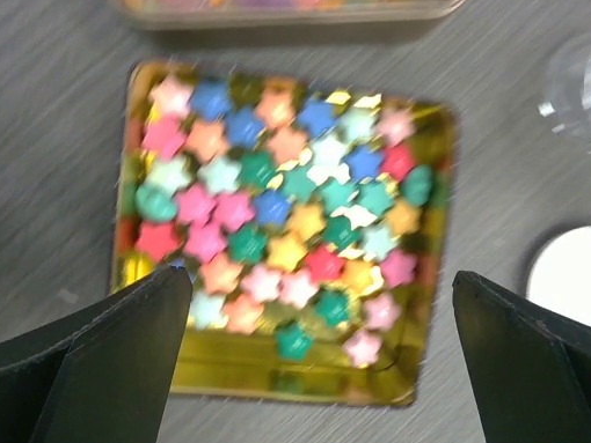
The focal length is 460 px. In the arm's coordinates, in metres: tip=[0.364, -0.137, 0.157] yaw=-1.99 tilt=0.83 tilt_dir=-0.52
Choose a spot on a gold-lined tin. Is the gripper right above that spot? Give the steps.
Gold-lined tin: at (219, 363)
Where the gripper would land: (300, 241)
Offset right in the image ~ -0.047 m
Offset up in the image ~ -0.070 m
Image right, in the arm's axes = (cos(yaw), sin(yaw)) = (cos(-1.99), sin(-1.99)) = (-0.407, -0.913)
Image up, in the arm's axes = (-sin(yaw), cos(yaw)) = (0.913, -0.407)
Move = offset right * image right + offset up * image up = -0.047 * (-0.407, -0.913) + (-0.070) * (0.913, -0.407) = (-0.045, 0.071) m
New position = tip + move = (0.364, -0.137) + (-0.045, 0.071) = (0.319, -0.066) m
Length of the move = sqrt((-0.045)**2 + 0.071**2) = 0.084 m
Lined up (within 0.02 m)? 0.084 >= 0.02, so no
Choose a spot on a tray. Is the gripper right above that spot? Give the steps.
Tray: at (265, 364)
Where the gripper would land: (300, 241)
Offset right in the image ~ -0.022 m
Offset up in the image ~ -0.074 m
Image right, in the arm's axes = (cos(yaw), sin(yaw)) = (cos(-1.99), sin(-1.99)) = (-0.407, -0.913)
Image up, in the arm's axes = (-sin(yaw), cos(yaw)) = (0.913, -0.407)
Move = offset right * image right + offset up * image up = -0.022 * (-0.407, -0.913) + (-0.074) * (0.913, -0.407) = (-0.059, 0.050) m
New position = tip + move = (0.364, -0.137) + (-0.059, 0.050) = (0.305, -0.087) m
Length of the move = sqrt((-0.059)**2 + 0.050**2) = 0.077 m
Lined up (within 0.02 m)? 0.077 >= 0.02, so no
